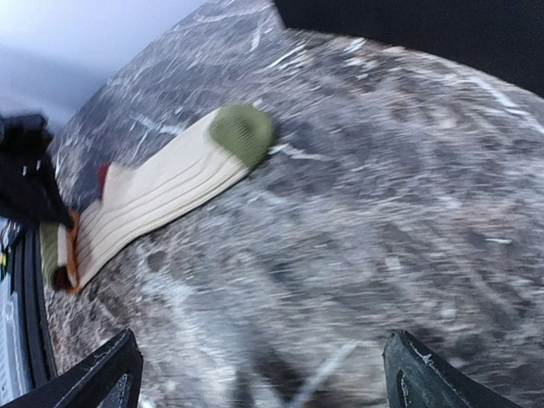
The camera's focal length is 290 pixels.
I'd like to know the distance between pixel 506,231 and pixel 394,153.
[1] 0.03 metres
[2] 0.07 metres
2
I'd like the distance from the camera to pixel 426,212.
[1] 0.06 metres
[2] 0.12 metres
[3] 0.23 metres
2
which of pixel 394,153 and pixel 338,322 does the camera see from farther away
[1] pixel 338,322
[2] pixel 394,153
2
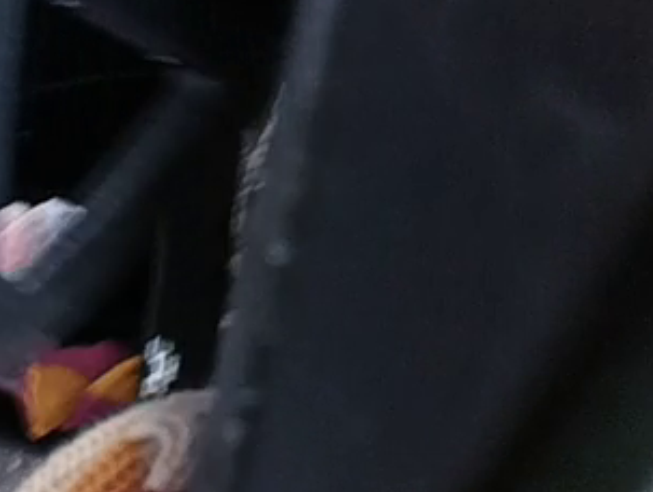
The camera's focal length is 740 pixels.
I'd like to know the distance between pixel 192,383 and pixel 203,234.
[1] 0.18 metres
[2] 0.09 metres
2
I'd like the distance from the camera to pixel 130,229.
[1] 0.12 metres
[2] 0.24 metres
1
which of pixel 218,1 and pixel 203,234 does the camera see from farther away
[1] pixel 203,234
[2] pixel 218,1
1
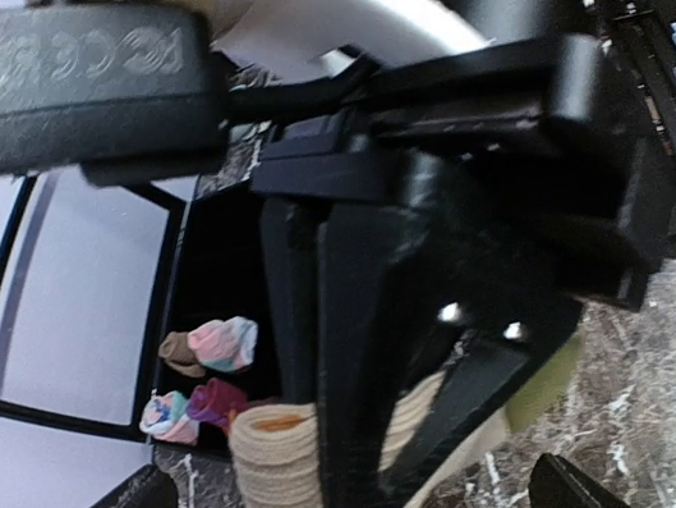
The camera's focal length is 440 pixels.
I'd like to know the distance between pixel 251,495 and pixel 415,412.
[1] 0.03 metres
[2] 0.04 metres
2
I'd like the distance from the camera to pixel 428,329.
[1] 0.04 metres
[2] 0.02 metres
[3] 0.08 metres
3
which of pixel 415,412 and pixel 189,262 does the camera see from farther away
[1] pixel 189,262
[2] pixel 415,412
1
